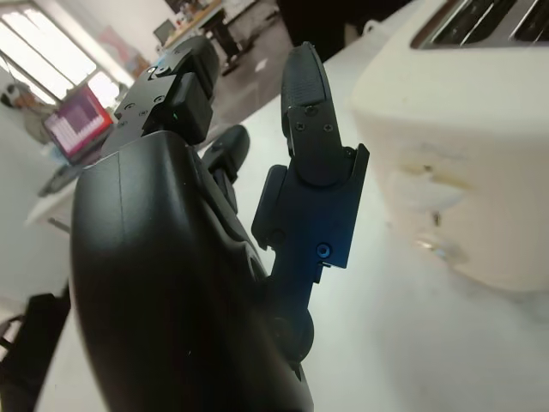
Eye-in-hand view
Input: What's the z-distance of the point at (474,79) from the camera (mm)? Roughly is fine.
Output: 105 mm
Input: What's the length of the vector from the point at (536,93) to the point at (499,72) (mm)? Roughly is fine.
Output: 18 mm
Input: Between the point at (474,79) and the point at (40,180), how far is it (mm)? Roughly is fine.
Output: 2546 mm
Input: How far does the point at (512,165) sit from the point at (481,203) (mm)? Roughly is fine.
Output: 32 mm
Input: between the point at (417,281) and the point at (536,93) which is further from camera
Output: the point at (417,281)
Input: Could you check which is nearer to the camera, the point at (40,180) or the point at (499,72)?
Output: the point at (499,72)
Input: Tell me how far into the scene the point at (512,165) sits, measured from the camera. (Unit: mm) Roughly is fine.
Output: 98 mm
